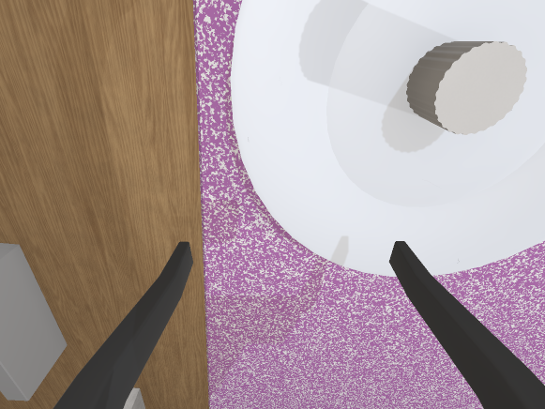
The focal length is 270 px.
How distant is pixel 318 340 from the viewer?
0.859 ft

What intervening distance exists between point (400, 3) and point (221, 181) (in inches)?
5.12

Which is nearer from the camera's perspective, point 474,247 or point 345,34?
point 345,34

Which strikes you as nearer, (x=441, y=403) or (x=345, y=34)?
(x=345, y=34)

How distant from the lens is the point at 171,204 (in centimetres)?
110.7

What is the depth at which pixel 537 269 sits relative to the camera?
213 millimetres

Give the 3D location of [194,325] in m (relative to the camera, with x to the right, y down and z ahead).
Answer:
(-0.423, 0.655, 1.483)

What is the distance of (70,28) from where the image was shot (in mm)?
815

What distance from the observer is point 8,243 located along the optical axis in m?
1.22

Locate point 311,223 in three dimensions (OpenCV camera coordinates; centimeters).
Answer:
(2.5, 1.2, 17.6)

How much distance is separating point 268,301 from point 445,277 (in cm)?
14.5

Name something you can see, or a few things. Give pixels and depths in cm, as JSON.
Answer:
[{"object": "plate", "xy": [366, 135], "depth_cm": 15.8}, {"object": "cap", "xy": [467, 84], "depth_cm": 11.6}]

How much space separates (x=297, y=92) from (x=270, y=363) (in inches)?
10.37

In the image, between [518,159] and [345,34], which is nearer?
[345,34]

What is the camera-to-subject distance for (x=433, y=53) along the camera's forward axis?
130mm

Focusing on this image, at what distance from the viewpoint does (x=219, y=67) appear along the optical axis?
0.15 m

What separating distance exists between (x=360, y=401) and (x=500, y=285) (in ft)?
0.70

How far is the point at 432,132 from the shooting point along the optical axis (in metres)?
0.16
